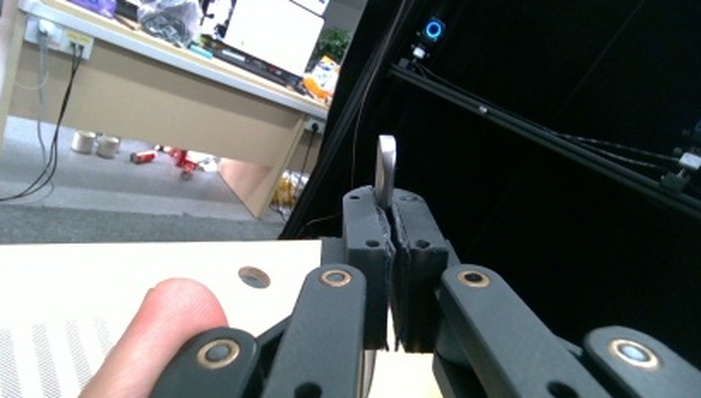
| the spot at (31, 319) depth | 0.3 m. |
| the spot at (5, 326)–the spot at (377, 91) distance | 1.4 m. |
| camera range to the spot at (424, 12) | 1.5 m. |
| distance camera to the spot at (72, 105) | 1.3 m. |
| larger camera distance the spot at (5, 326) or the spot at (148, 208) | The spot at (148, 208). |
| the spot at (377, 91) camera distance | 1.6 m. |
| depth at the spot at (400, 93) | 1.5 m. |
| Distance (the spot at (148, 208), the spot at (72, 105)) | 0.6 m. |
